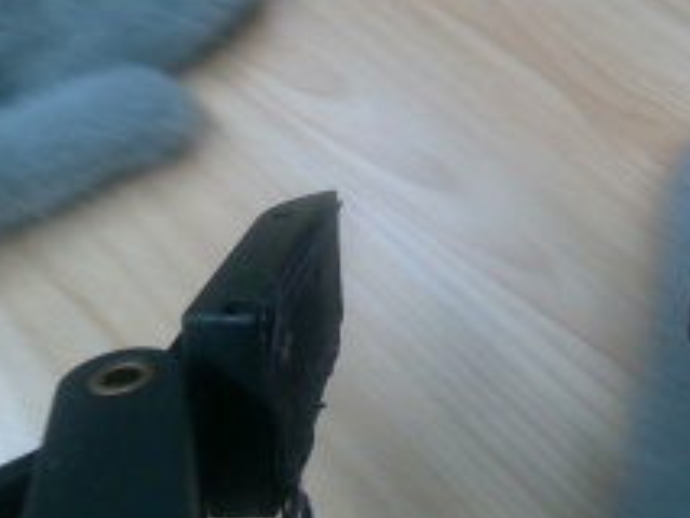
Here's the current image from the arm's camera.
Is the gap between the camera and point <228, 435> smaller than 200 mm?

Yes.

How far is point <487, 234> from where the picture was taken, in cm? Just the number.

19.6

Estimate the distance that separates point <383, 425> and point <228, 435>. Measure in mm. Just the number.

102

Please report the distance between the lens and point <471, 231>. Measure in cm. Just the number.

19.7

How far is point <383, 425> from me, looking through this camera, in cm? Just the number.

17.4

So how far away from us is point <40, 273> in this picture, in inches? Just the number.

7.9

